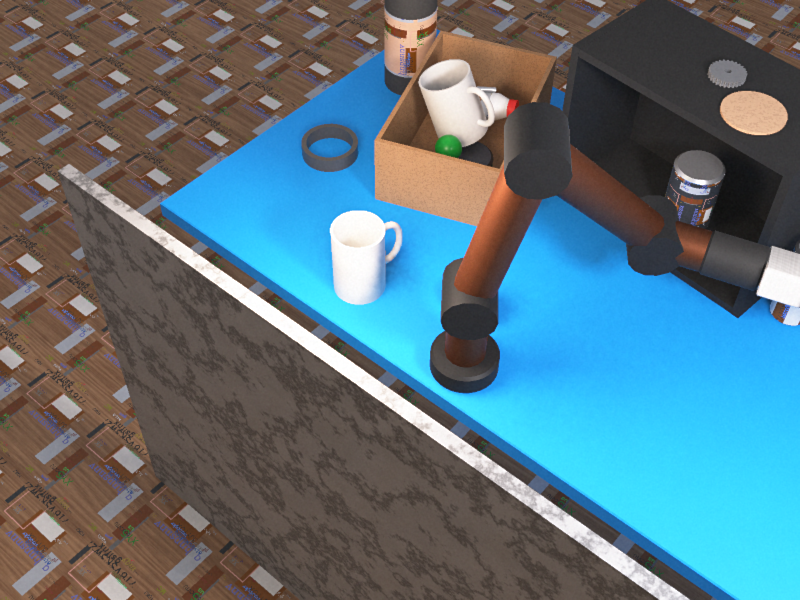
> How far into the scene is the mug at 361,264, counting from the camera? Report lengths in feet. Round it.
Roughly 5 ft.
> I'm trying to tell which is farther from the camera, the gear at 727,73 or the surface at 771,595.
I'd go with the gear at 727,73.
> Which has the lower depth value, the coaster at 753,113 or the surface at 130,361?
Pretty sure it's the coaster at 753,113.
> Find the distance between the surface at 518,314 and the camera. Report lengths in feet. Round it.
That's 5 ft.
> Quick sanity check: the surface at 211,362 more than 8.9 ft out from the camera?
no
